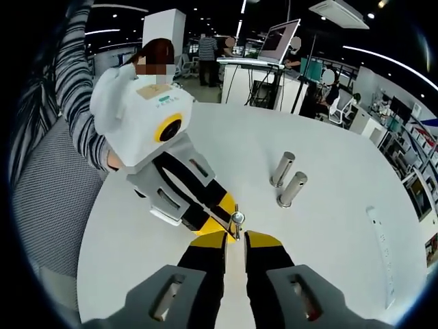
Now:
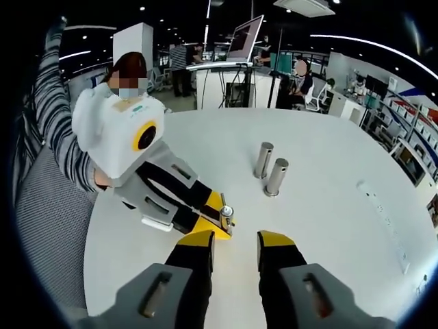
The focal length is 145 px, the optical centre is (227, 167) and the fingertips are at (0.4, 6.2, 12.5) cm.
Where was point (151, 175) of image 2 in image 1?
[168, 166]
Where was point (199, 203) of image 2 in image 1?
[211, 202]
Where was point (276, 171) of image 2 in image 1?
[294, 183]
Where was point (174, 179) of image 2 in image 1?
[190, 174]
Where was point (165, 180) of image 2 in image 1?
[181, 174]
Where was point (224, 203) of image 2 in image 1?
[236, 209]
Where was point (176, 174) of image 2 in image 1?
[194, 169]
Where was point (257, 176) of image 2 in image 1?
[273, 184]
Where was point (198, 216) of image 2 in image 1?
[208, 216]
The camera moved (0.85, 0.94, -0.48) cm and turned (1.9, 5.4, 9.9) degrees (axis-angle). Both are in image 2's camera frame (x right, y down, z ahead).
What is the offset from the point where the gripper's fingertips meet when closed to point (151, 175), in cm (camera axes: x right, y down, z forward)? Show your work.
In image 1: (168, 166)
Lens distortion: small
Corrected for the turn = (168, 166) rotated by (-1.9, -5.4, -9.9) degrees = (153, 183)
Shift in y = 183 - 175 = 8 px, too small to triangulate
Depth by eye ≈ 14.4 cm
Right of the camera ≈ -8.4 cm
Down from the camera ≈ 0.8 cm
Offset = (right, down, depth) - fingertips = (-8.4, 0.8, 14.4) - (0.4, 6.2, 12.5) = (-8.8, -5.4, 1.9) cm
If I closed now, would that point be between the fingertips? no
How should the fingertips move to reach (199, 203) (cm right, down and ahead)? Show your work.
In image 1: (211, 202)
Lens distortion: small
Corrected for the turn = (211, 202) rotated by (-1.9, -5.4, -9.9) degrees = (204, 211)
Shift in y = 211 - 203 = 8 px, too small to triangulate
Depth by eye ≈ 15.4 cm
Right of the camera = (x - centre x) * depth / focal length = (199 - 227) * 15.4 / 145 = -3.0 cm
Down from the camera = (y - centre y) * depth / focal length = (203 - 167) * 15.4 / 145 = 3.8 cm
Offset = (right, down, depth) - fingertips = (-3.0, 3.8, 15.4) - (0.4, 6.2, 12.5) = (-3.4, -2.4, 2.9) cm
If I closed now, would that point be between the fingertips? no
